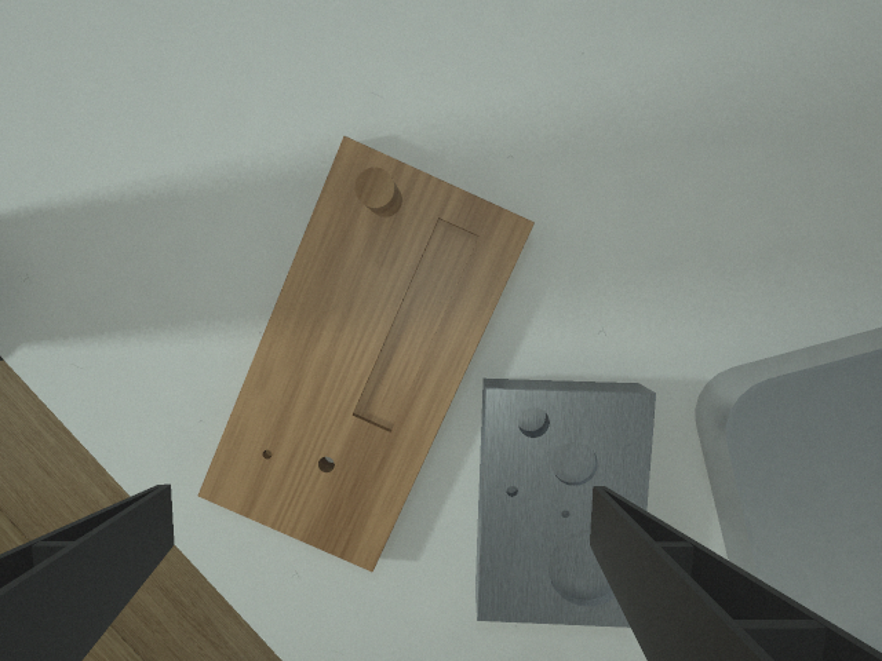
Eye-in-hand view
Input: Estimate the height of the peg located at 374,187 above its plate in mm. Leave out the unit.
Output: 31
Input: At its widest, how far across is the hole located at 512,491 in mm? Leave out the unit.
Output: 6
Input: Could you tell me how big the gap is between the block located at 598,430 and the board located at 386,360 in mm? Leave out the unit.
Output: 12
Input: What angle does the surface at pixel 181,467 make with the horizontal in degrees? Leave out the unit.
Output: 0
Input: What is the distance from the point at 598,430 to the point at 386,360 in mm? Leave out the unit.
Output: 115
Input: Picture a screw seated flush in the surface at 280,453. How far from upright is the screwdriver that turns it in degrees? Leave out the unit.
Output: 0
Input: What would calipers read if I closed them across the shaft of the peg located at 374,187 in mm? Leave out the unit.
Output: 17
